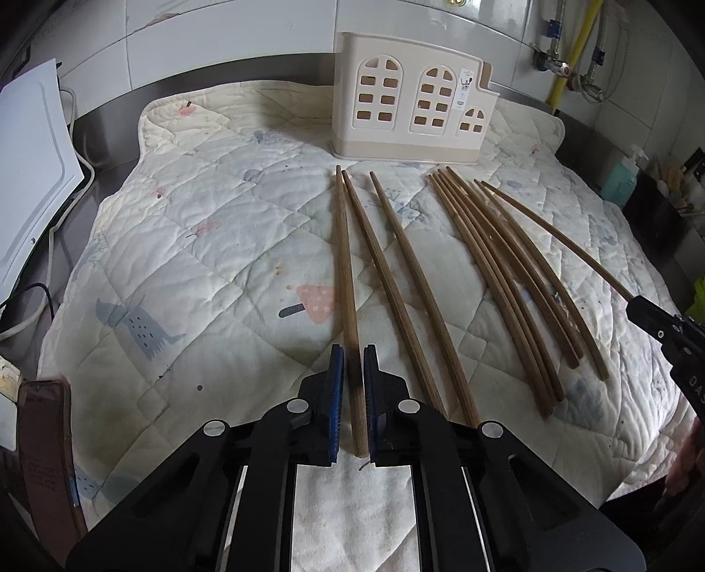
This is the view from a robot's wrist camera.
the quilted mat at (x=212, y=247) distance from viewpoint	7.0 inches.
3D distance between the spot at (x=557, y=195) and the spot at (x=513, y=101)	8.3 inches.
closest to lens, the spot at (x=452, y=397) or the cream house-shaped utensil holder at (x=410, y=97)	The spot at (x=452, y=397).
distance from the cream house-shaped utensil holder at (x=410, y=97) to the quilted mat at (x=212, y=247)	9.1 inches.
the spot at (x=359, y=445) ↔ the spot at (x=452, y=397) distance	2.2 inches.
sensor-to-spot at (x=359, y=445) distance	4.2 inches.
